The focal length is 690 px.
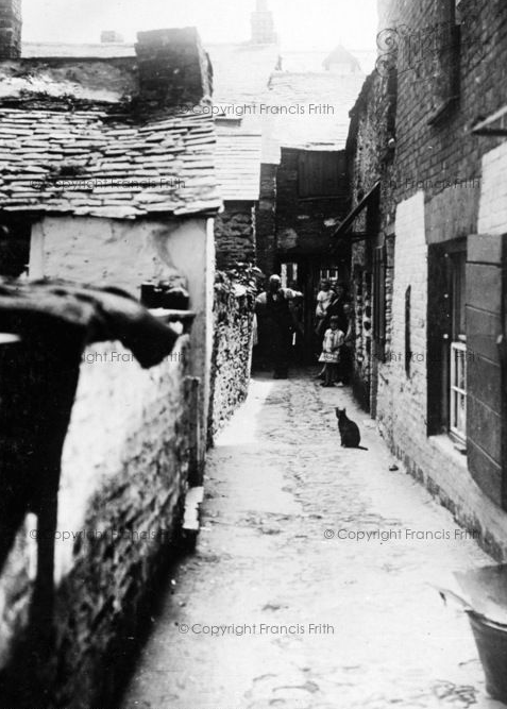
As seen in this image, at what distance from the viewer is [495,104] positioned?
5.27 meters

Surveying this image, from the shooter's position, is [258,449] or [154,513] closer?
[154,513]

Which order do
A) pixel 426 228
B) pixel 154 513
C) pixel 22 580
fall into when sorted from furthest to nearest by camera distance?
pixel 426 228, pixel 154 513, pixel 22 580

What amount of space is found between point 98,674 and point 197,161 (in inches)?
245

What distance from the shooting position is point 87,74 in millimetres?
10859

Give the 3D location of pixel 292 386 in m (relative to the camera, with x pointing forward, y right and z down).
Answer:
(15.93, 0.90, 0.73)

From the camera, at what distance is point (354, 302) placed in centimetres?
1476

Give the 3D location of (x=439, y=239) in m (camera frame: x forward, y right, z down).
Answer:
(6.82, 1.83, -1.13)

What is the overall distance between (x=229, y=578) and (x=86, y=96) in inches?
313

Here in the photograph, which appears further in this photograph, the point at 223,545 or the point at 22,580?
the point at 223,545

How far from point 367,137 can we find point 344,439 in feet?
19.8

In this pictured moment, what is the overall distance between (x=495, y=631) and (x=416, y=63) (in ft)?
21.4

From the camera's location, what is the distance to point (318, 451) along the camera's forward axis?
968 centimetres

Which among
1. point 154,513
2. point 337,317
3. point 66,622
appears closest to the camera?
point 66,622

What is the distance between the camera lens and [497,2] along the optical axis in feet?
17.0

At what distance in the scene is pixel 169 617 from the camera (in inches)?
184

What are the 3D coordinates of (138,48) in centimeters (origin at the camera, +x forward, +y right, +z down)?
(955, -158, -421)

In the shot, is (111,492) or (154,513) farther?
(154,513)

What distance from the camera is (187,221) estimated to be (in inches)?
301

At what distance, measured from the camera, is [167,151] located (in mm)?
8473

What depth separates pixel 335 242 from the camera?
17.6 meters

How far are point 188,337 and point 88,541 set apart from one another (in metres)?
3.47

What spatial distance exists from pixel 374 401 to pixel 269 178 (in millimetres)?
9520
